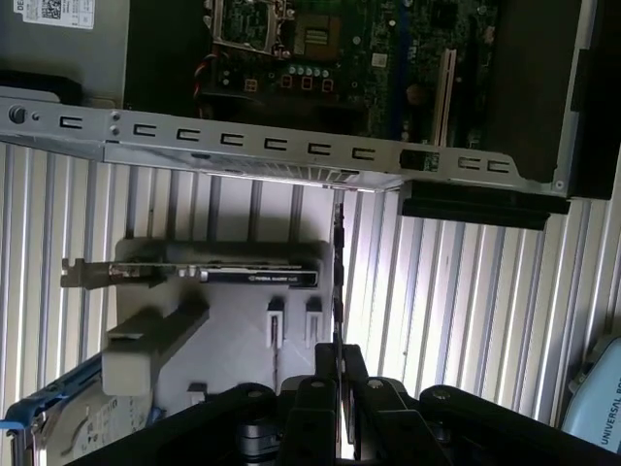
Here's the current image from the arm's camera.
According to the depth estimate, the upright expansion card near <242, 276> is 28.8 cm from the camera.
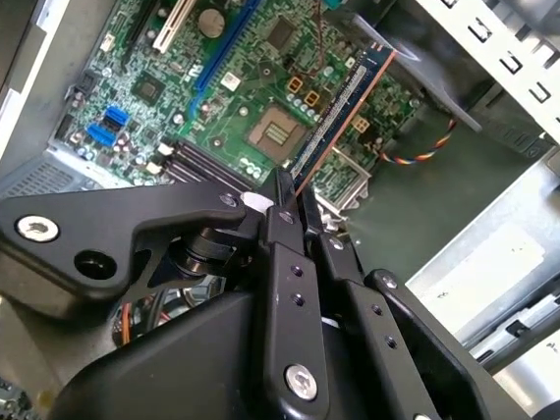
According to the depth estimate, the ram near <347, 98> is 13.9 cm from the camera.
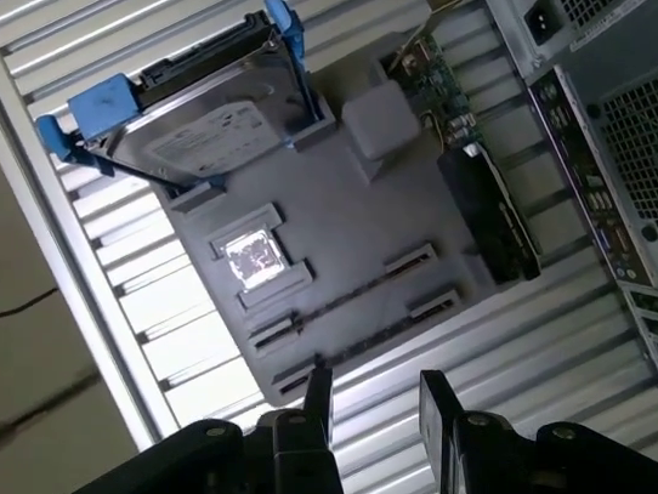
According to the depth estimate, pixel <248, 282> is 34.2 cm from the camera.
